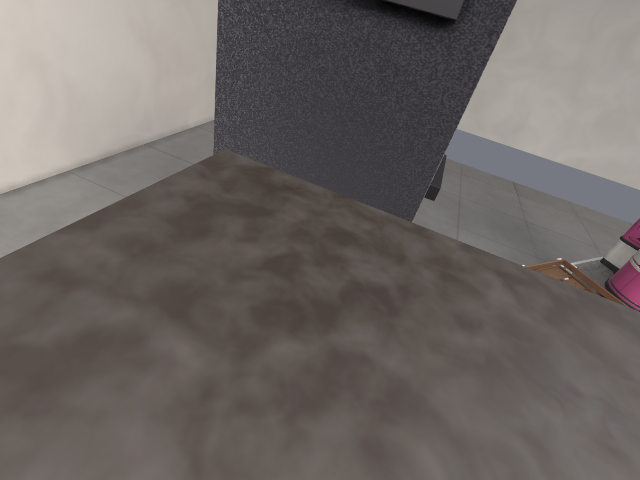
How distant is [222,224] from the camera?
1.129 ft

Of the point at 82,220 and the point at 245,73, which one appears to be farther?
the point at 245,73

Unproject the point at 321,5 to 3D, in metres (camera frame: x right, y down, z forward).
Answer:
(0.003, -0.402, 0.569)

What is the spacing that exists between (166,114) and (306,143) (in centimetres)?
185.0

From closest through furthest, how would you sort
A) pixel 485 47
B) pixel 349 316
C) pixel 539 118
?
pixel 349 316 → pixel 485 47 → pixel 539 118

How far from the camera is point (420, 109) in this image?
59.4 centimetres

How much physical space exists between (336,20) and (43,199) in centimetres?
156.9

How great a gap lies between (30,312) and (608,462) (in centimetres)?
41.0

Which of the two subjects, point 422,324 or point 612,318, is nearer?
point 422,324

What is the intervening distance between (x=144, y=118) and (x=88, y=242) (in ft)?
6.769

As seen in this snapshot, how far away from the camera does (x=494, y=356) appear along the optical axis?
0.284 meters

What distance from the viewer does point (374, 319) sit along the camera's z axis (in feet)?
0.942

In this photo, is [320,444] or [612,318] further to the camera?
[612,318]

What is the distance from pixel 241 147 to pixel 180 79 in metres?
1.765

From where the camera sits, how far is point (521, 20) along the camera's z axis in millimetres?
3478

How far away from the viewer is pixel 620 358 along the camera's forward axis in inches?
12.50

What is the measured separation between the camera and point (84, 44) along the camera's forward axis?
1524 mm

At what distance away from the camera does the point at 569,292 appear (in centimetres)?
38.8

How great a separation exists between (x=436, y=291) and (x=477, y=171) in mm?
3144

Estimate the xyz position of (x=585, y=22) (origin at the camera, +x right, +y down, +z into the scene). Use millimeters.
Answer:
(2655, -2175, 3315)

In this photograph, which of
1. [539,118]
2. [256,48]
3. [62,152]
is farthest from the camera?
[539,118]

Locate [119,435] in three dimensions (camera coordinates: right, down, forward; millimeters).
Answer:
(-109, 106, 180)

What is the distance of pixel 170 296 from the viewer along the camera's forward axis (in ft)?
0.849
